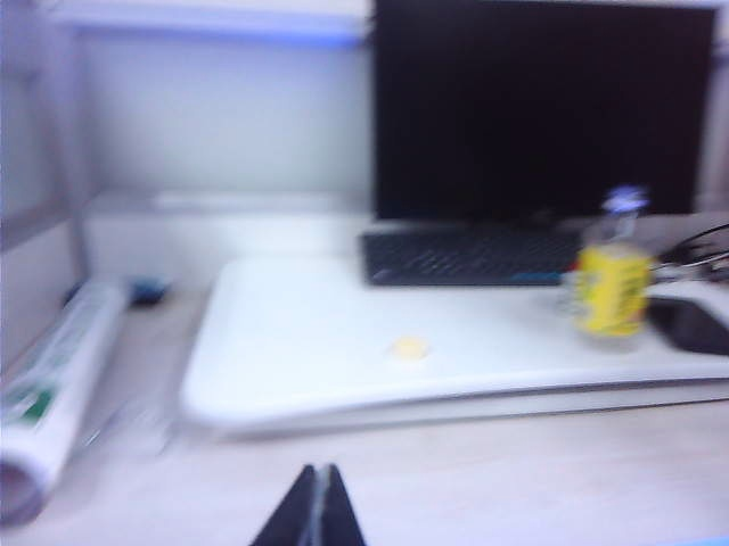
Which is further into the scene, pixel x=616, y=302 or pixel x=584, y=519?
pixel x=616, y=302
Please compare pixel x=365, y=233 and pixel x=114, y=386 and say which is nearer to the camera.
pixel x=114, y=386
Kindly provide the distance between pixel x=616, y=302 and pixel x=365, y=233.
roughly 42.6 cm
Need the farther of pixel x=139, y=431 and pixel x=228, y=323 from the camera.
pixel x=228, y=323
Find the distance between pixel x=615, y=245 and the camera.
roughly 52.7 cm
